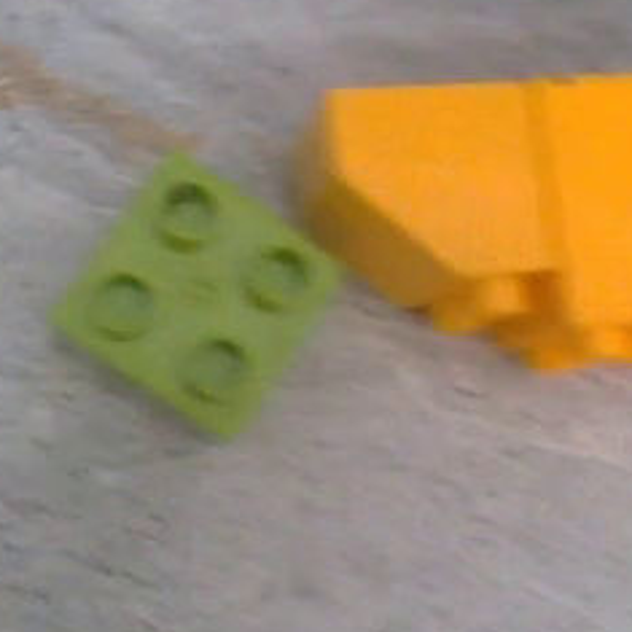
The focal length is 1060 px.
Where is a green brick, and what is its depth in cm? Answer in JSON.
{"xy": [197, 294], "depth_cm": 15.1}
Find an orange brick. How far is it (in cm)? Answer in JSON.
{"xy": [544, 211], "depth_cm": 15.5}
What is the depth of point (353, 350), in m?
0.177
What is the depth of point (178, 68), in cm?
17.8
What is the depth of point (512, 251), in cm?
15.3
